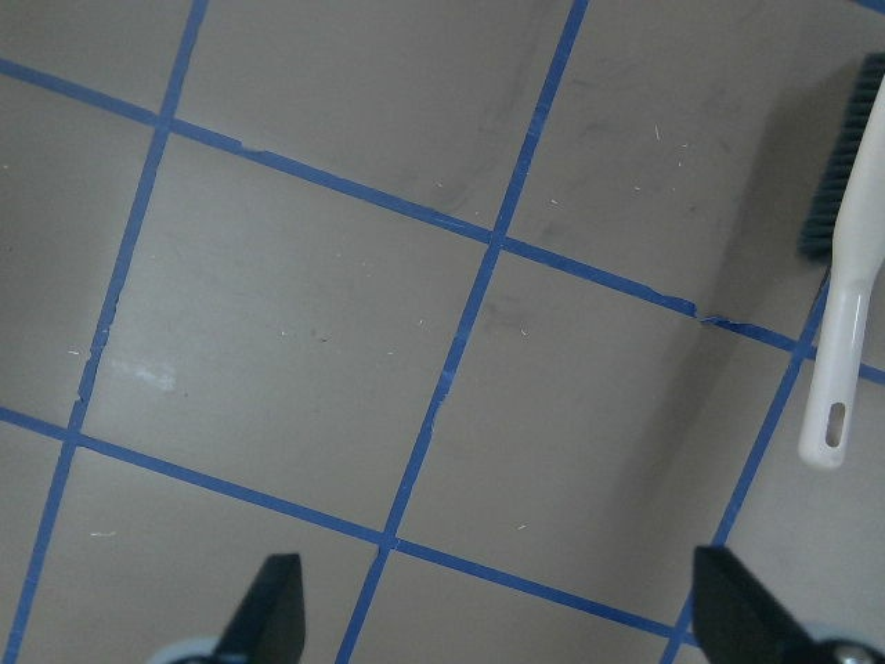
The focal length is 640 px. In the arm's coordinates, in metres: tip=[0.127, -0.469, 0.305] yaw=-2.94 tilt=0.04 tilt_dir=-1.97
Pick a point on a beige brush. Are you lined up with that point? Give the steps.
Beige brush: at (844, 277)
Where the gripper would land: (455, 384)
Error right in the image ≈ 0.244 m
Error up in the image ≈ 0.072 m
Image right, in the arm's axes = (cos(yaw), sin(yaw)) = (cos(-2.94), sin(-2.94)) = (-0.980, -0.200)
Image up, in the arm's axes = (-sin(yaw), cos(yaw)) = (0.200, -0.980)
Move = error right × image right + error up × image up = 0.244 × (-0.980, -0.200) + 0.072 × (0.200, -0.980) = (-0.225, -0.119) m
New position = tip + move = (0.127, -0.469) + (-0.225, -0.119) = (-0.098, -0.588) m
Distance to move = √((-0.225)² + (-0.119)²) = 0.255 m
Lined up (within 0.02 m)? 0.255 ≥ 0.02, so no
